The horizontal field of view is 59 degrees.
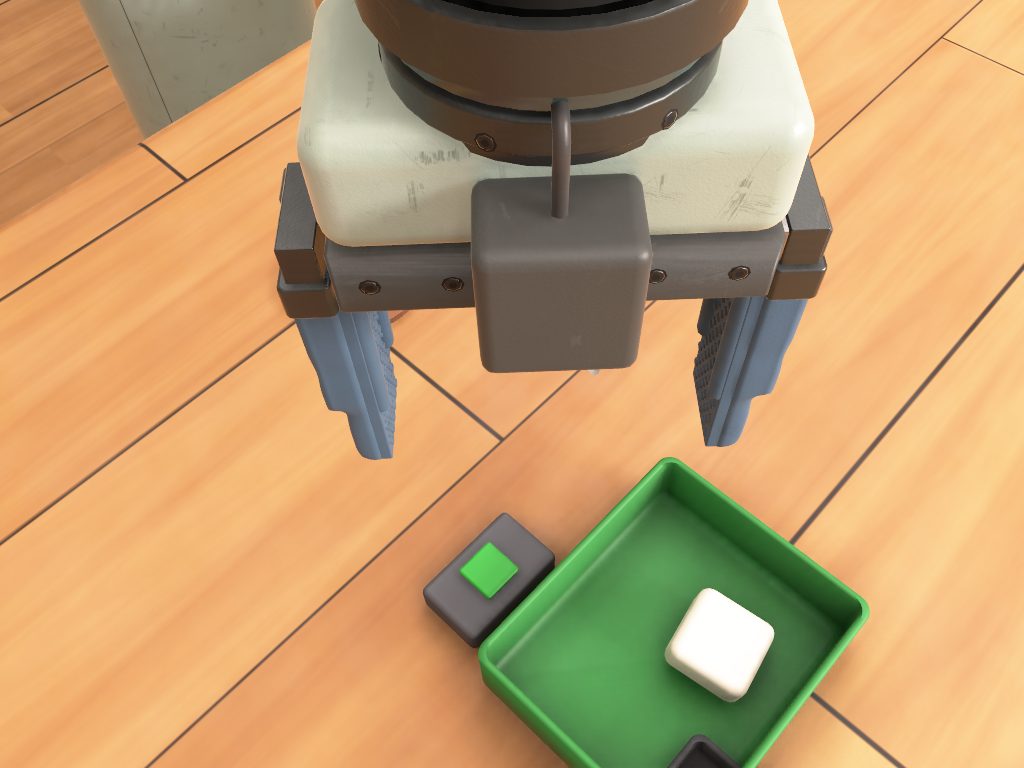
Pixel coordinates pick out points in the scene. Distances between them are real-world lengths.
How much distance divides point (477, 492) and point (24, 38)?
1.932m

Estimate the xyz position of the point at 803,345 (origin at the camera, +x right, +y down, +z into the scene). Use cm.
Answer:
(15.9, -2.1, 49.7)

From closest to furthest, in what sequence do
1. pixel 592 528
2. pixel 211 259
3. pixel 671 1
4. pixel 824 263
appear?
pixel 671 1 < pixel 824 263 < pixel 592 528 < pixel 211 259

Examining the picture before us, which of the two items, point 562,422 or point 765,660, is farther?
point 562,422

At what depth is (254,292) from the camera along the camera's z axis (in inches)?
20.77

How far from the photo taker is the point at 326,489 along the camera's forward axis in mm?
456

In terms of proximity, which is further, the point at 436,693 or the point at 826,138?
the point at 826,138

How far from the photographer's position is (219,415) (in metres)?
0.482

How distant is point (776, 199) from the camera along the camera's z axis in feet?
0.573

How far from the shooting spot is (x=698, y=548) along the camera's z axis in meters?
0.430

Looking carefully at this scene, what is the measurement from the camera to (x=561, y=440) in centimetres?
46.8

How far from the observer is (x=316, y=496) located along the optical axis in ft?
1.489

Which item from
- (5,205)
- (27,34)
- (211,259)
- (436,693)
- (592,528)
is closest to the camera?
(436,693)

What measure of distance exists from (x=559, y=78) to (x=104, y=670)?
374 millimetres

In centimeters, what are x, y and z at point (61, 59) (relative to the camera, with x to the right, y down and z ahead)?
(-92.4, -66.5, 186.6)

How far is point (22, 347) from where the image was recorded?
0.510m

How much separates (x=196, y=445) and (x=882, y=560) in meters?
0.344

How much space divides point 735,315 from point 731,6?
94 millimetres

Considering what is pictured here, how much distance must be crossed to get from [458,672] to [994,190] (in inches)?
16.97

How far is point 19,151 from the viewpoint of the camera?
1.717 metres

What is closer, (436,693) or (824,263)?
(824,263)

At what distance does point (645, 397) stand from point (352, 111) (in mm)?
337

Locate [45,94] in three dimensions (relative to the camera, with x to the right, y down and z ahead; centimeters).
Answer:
(-92.6, -57.5, 180.6)
